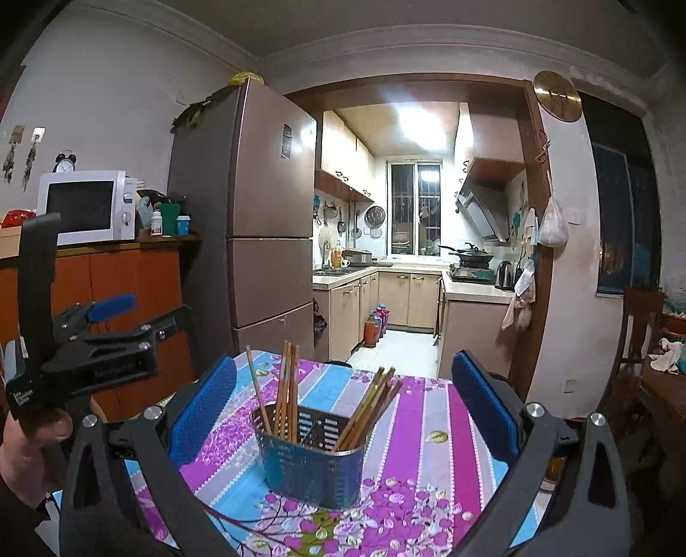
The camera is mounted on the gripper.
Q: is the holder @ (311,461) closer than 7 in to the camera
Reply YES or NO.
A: NO
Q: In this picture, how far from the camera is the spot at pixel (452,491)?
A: 29 cm
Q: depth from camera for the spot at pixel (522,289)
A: 122 cm
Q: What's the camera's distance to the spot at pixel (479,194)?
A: 191 cm
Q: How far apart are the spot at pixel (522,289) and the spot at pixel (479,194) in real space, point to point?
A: 106 cm
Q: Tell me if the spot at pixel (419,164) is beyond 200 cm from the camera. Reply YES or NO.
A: YES
